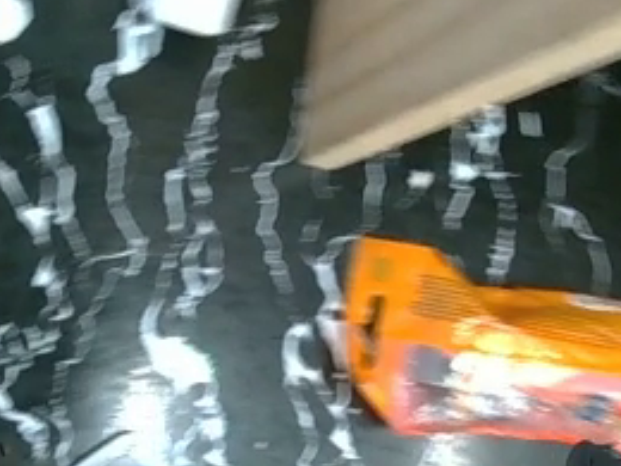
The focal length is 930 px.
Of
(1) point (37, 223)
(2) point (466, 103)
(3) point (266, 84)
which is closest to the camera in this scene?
(2) point (466, 103)

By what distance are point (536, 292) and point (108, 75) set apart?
0.606 feet

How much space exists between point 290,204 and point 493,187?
9.1cm

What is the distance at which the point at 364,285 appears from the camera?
360mm

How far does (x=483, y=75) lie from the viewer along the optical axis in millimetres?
244

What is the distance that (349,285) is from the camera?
1.185 ft

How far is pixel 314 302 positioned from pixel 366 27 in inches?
4.05

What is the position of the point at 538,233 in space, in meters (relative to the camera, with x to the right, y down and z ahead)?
(0.097, 0.001, 0.399)

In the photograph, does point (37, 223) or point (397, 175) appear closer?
point (37, 223)

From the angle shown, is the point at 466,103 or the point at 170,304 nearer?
the point at 466,103

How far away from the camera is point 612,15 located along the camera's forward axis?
20.0 cm

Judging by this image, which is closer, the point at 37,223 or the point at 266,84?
the point at 37,223

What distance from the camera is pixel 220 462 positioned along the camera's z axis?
33.6 centimetres

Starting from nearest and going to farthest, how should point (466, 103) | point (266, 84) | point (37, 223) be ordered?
1. point (466, 103)
2. point (37, 223)
3. point (266, 84)

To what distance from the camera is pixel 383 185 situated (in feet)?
1.224

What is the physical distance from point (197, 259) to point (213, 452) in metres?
0.071

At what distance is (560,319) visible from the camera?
36.7 centimetres

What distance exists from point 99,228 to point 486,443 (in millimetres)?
179

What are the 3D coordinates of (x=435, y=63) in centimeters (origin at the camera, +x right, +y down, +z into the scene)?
(3.5, -4.7, 27.0)

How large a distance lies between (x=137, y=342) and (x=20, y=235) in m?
0.054

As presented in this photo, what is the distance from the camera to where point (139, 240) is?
0.334 m

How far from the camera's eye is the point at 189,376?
1.100ft

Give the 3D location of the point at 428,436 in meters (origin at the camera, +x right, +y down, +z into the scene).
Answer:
(0.048, 0.082, 0.370)
